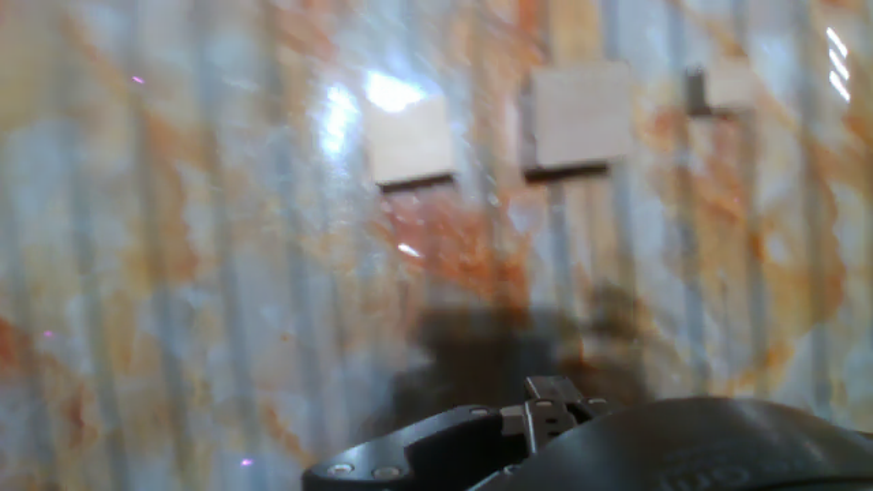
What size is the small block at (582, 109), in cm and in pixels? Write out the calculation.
Real size ~ 5.6 cm
Edge pixels: (581, 66), (585, 163)
Size in pixels = sqrt((585 - 581)**2 + (163 - 66)**2) = 97 px
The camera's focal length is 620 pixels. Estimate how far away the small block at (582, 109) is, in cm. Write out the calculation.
Distance = focal length * real size / size in pixels = 620 * 5.6 / 97 = 35.8 cm
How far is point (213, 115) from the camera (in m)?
0.409
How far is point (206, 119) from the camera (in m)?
0.409
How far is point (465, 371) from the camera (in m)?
0.430
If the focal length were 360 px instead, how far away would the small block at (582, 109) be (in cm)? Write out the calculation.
Distance = focal length * real size / size in pixels = 360 * 5.6 / 97 = 20.8 cm
